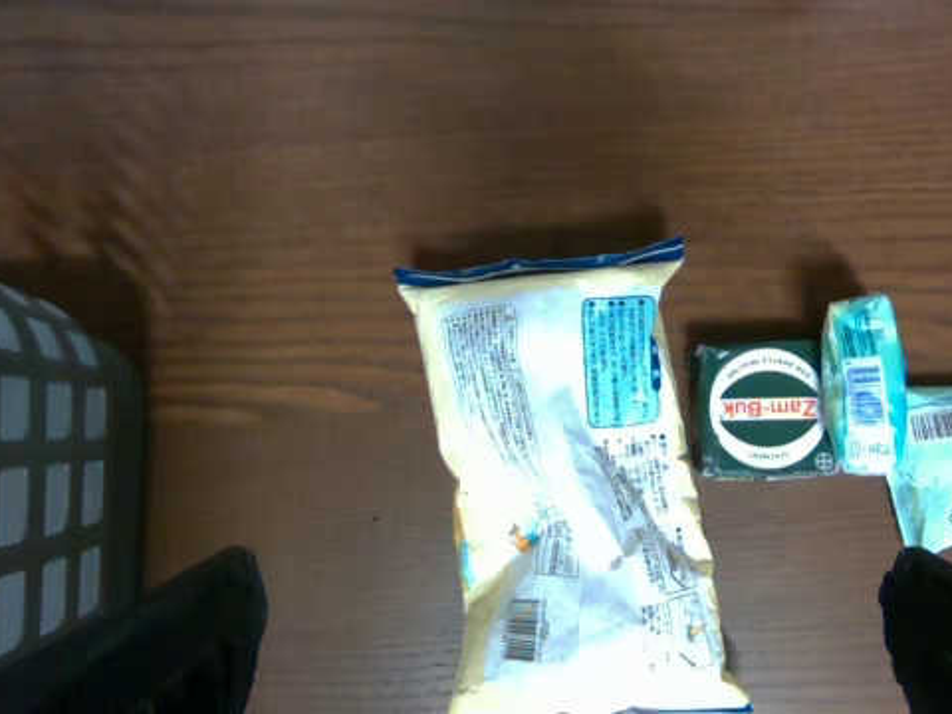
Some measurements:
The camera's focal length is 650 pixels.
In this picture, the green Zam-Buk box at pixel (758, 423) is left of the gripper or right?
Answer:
right
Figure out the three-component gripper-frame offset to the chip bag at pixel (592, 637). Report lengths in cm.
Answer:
right by 1.1cm / down by 15.2cm / forward by 12.0cm
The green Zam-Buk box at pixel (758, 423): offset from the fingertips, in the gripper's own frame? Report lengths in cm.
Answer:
right by 8.8cm / down by 8.5cm / forward by 18.3cm
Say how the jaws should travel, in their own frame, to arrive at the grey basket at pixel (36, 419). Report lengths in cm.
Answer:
left by 19.5cm / down by 5.1cm / forward by 12.9cm
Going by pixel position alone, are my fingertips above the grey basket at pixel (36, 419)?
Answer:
no
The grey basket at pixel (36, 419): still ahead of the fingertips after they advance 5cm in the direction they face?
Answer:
yes
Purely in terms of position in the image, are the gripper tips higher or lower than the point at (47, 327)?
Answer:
lower
